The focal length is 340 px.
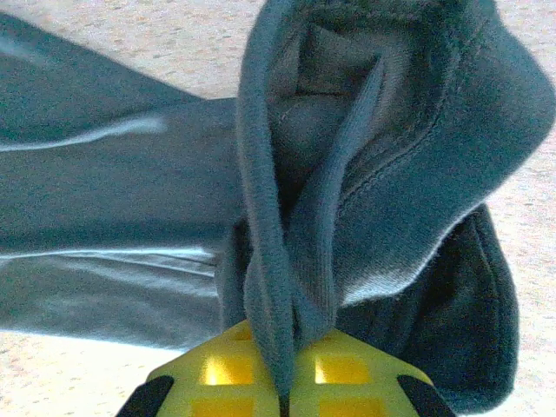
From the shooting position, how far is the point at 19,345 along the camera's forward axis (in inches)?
9.41

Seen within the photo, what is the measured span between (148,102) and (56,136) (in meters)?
0.07

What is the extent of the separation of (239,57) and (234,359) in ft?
0.77

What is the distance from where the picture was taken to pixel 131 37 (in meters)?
0.24

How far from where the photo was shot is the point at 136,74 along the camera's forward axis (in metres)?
0.24

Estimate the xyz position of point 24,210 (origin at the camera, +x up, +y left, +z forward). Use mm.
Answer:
(1, 175, 231)

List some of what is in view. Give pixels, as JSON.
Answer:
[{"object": "t-shirt", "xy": [365, 174]}]

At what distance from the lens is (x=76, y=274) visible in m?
0.24

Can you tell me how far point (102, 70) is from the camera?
0.769 feet

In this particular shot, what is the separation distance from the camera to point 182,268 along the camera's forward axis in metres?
0.26

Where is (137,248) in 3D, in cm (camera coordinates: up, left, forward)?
(-2.6, 10.1, 24.2)

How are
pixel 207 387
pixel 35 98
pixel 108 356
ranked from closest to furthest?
pixel 207 387
pixel 35 98
pixel 108 356

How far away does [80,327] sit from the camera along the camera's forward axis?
246mm

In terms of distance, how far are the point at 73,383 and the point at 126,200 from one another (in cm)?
14.3

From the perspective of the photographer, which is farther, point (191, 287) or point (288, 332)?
point (191, 287)

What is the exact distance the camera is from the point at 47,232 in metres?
0.23

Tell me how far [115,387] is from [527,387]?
40.2 cm
